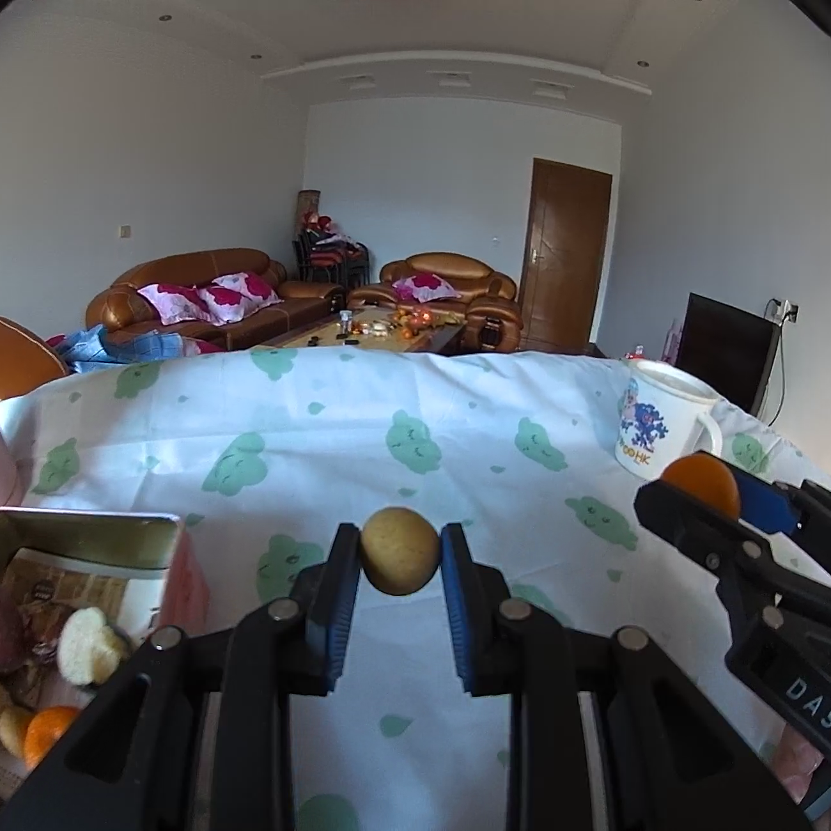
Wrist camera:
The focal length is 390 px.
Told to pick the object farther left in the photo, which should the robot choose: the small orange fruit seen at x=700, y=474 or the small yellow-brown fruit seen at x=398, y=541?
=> The small yellow-brown fruit.
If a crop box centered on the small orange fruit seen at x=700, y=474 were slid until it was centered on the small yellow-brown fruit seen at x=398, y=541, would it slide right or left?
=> Left.
